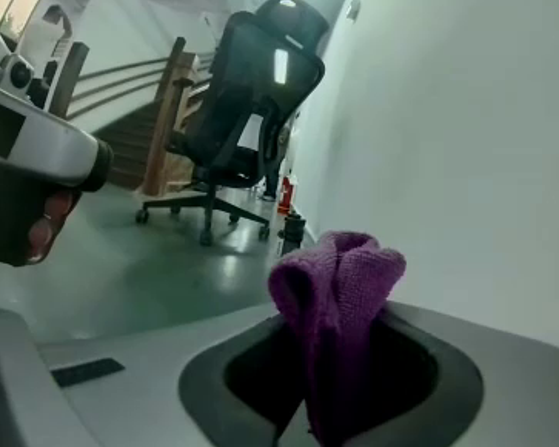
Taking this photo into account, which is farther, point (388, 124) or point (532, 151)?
point (388, 124)

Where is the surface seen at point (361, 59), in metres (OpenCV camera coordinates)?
(0.271, -0.594, 0.674)

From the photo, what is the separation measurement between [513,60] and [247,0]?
3311mm

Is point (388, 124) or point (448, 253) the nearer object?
point (448, 253)

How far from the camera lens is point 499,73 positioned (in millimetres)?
133

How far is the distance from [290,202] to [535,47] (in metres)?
2.446

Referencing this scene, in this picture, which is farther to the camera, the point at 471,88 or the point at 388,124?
the point at 388,124

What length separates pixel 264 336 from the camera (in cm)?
8.3

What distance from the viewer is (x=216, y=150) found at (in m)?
0.962

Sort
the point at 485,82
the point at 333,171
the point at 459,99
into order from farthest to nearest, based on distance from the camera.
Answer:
the point at 333,171 > the point at 459,99 > the point at 485,82

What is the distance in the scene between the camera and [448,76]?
0.218 metres

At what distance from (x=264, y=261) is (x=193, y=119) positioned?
65.0 cm

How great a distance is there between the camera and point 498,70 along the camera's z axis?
0.443ft

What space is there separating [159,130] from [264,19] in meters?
1.414

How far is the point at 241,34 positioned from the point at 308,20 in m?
0.294

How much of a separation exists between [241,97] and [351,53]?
1.775 feet

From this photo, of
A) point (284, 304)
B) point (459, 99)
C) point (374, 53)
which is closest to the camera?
point (284, 304)

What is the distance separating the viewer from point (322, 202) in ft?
3.095

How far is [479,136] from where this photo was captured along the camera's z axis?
16.9 centimetres

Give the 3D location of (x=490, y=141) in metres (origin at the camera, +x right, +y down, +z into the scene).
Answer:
(0.201, -0.074, 0.155)

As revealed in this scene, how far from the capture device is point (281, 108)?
103.3 centimetres

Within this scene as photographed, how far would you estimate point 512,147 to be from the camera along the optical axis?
13.0cm

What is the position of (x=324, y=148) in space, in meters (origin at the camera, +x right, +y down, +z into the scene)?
(0.212, -0.368, 1.096)
